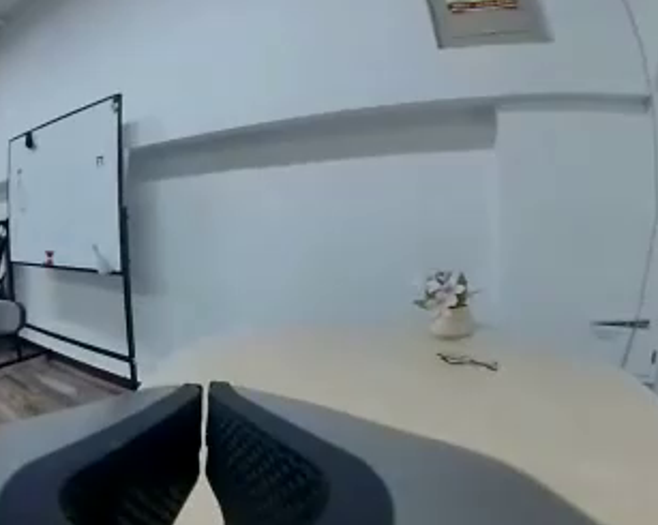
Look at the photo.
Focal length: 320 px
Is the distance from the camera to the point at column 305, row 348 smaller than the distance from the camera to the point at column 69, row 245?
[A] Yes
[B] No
[A] Yes
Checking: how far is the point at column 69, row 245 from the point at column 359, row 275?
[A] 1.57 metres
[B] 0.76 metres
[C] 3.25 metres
[A] 1.57 metres
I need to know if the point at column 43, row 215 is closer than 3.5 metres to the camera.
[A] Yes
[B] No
[A] Yes
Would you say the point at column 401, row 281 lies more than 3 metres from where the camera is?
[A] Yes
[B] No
[B] No
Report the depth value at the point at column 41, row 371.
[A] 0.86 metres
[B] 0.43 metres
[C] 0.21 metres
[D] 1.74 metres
[D] 1.74 metres
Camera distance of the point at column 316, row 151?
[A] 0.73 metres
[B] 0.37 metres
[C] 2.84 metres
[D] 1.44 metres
[D] 1.44 metres
